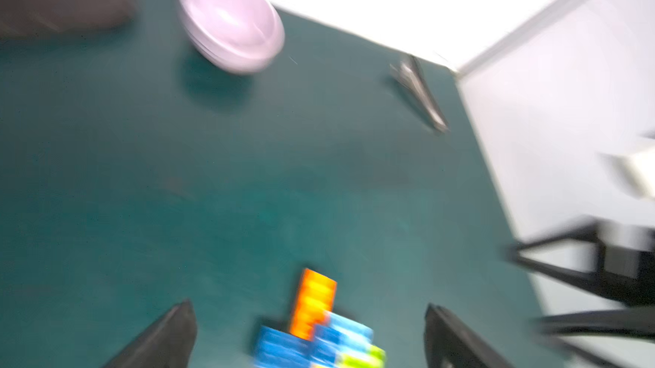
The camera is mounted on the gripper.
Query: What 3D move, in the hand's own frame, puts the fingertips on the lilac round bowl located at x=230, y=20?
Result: Go 112 millimetres to the left, 119 millimetres up and 346 millimetres forward.
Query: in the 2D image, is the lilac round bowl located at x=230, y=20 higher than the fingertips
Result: Yes.
